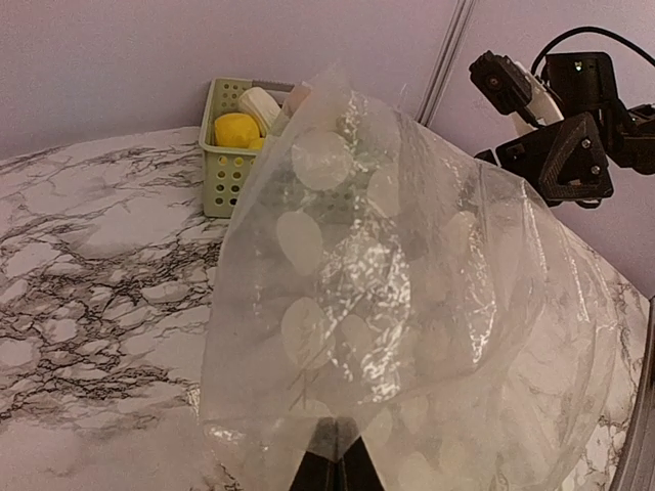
| the spot at pixel (102, 162) camera range | 0.371 meters |
| the spot at pixel (265, 41) distance to camera | 0.504 meters |
| sensor-to-spot at pixel (594, 423) distance | 0.242 meters |
